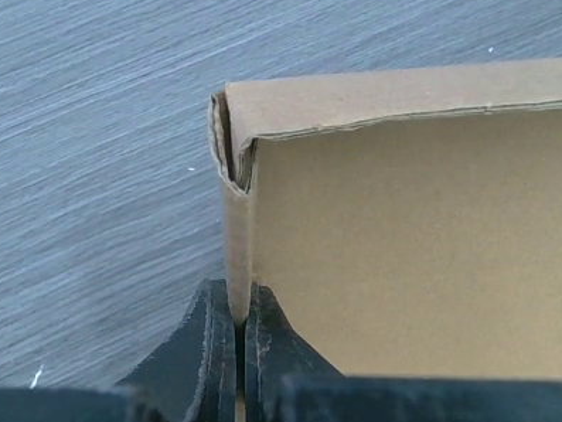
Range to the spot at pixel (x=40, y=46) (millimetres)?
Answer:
About 269 millimetres.
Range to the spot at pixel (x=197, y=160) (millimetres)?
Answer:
About 244 millimetres.
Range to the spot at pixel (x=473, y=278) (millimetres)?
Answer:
About 174 millimetres.
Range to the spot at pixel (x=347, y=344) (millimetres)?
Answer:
About 180 millimetres.
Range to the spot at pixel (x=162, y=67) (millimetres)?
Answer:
About 265 millimetres.
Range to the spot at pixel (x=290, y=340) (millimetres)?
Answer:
About 102 millimetres.
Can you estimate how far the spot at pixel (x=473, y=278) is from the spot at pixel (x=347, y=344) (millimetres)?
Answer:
About 44 millimetres.
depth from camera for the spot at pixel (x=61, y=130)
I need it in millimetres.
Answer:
About 249 millimetres.
